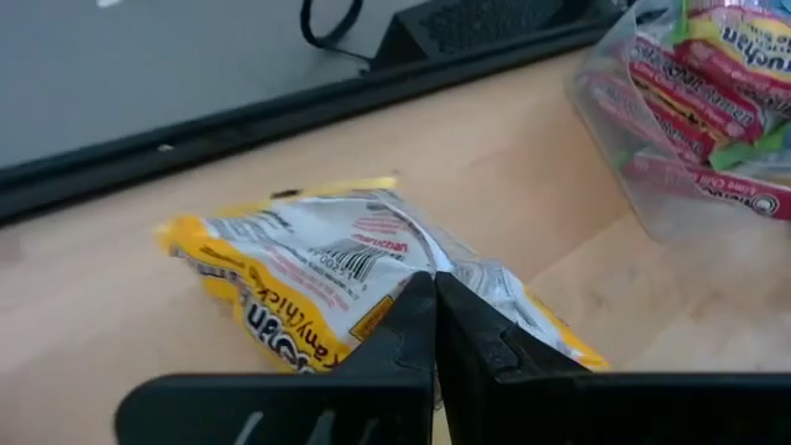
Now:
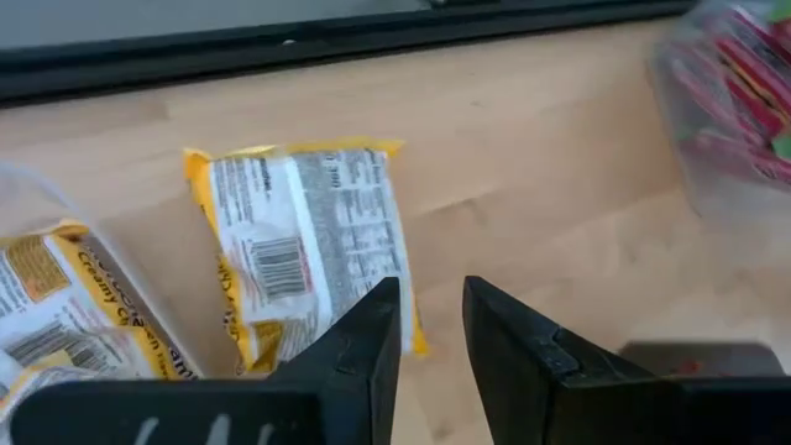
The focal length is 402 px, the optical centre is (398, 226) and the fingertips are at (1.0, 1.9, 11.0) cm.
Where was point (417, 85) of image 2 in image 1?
[327, 164]
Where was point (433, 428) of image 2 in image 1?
out of view
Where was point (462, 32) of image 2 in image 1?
[370, 100]
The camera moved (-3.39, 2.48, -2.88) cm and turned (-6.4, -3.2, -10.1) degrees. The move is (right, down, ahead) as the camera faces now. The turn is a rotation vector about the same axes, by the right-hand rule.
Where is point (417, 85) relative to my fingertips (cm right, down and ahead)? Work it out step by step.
In image 1: (327, 164)
Lens distortion: small
With the camera's turn undone = (327, 164) rotated by (6.4, 3.2, 10.1) degrees = (364, 108)
Shift in x = 364 − 417 = -53 px
Pixels from centre = 364 − 398 = -34 px
Depth = (focal length × move right − pixels from centre × move ahead) / shift = (402 × (-3.39) − (-34) × (-2.88)) / (-53) = (-1362.78 − 97.92) / (-53) = -1460.7 / (-53) = 27.6 cm
Right of the camera = (x − centre x) × depth / focal length = (417 − 398) × 27.6 / 402 = 1.3 cm
Down from the camera = (y − centre y) × depth / focal length = (85 − 226) × 27.6 / 402 = -9.7 cm
From the fingertips = (right, down, depth) − fingertips = (1.3, -9.7, 27.6) − (1.0, 1.9, 11.0) = (0.3, -11.6, 16.6) cm
Would the fingertips close on that exact spot? no
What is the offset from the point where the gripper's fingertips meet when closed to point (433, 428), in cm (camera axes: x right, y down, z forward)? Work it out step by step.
In image 1: out of view, so can't triangulate
Depth by eye ≈ 25.3 cm
Right of the camera = (x − centre x) × depth / focal length = (433 − 398) × 25.3 / 402 = 2.2 cm
Down from the camera = (y − centre y) × depth / focal length = (428 − 226) × 25.3 / 402 = 12.7 cm
From the fingertips = (right, down, depth) − fingertips = (2.2, 12.7, 25.3) − (1.0, 1.9, 11.0) = (1.2, 10.8, 14.3) cm
Would the fingertips close on that exact spot? no
